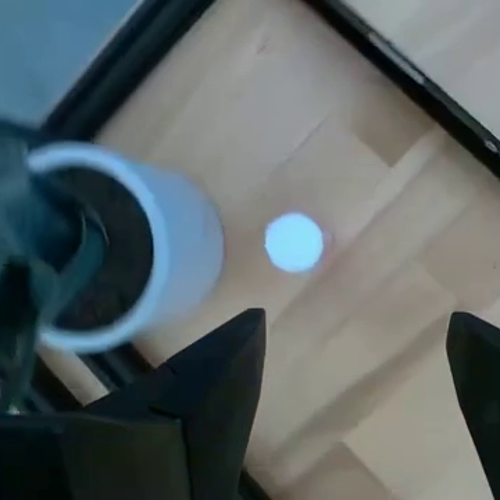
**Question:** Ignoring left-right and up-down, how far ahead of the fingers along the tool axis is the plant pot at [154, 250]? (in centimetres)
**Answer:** Roughly 9.8 centimetres ahead of the tips.

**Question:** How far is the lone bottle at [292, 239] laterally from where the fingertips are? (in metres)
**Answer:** 0.022 metres to the left, approximately.

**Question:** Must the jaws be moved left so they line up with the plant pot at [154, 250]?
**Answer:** yep

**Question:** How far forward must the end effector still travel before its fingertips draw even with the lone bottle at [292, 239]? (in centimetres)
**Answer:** The lone bottle at [292, 239]: 10.0 centimetres.

